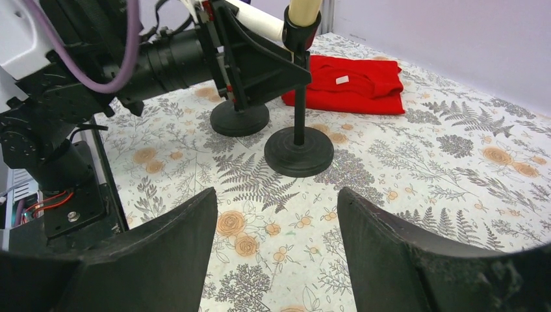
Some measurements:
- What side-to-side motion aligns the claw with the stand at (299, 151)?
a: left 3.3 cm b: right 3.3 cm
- b: right 3.3 cm
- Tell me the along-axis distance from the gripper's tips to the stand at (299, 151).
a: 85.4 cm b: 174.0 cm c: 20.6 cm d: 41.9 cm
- c: 20.6 cm
